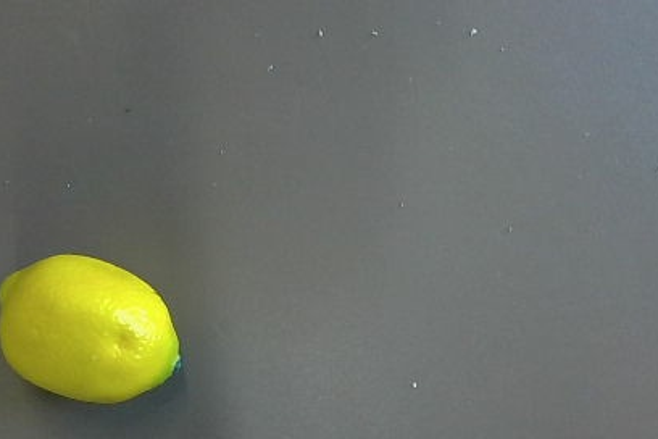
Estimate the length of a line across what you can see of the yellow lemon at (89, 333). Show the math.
Real size ≈ 6.7 cm
Edge pixels: (89, 257), (89, 401)
Size in pixels = 401 − 257 = 144 px
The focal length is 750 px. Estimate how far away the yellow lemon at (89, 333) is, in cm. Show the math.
Distance from the camera = focal length × real size / size in pixels = 750 × 6.7 / 144 = 34.9 cm
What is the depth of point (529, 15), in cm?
39.4
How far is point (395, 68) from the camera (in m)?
0.394
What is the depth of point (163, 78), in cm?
39.6
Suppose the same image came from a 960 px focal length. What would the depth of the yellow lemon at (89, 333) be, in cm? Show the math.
Distance from the camera = focal length × real size / size in pixels = 960 × 6.7 / 144 = 44.7 cm
